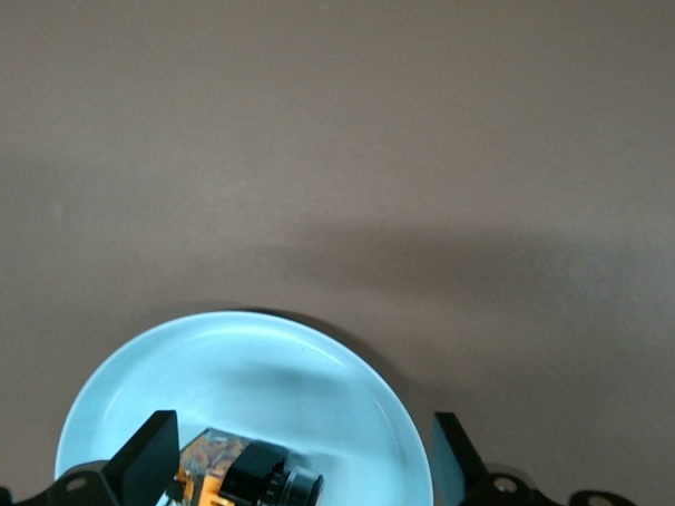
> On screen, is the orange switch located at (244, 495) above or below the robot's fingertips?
In the image, the orange switch located at (244, 495) is below the robot's fingertips.
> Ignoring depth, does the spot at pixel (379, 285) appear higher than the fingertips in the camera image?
Yes.
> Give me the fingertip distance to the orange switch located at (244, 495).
roughly 2.0 in
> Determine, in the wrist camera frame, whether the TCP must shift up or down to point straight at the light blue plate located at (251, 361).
Up, in the image.
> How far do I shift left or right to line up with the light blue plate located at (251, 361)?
About 1.2 in left, I think.
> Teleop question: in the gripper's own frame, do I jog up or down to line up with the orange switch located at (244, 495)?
Go down.
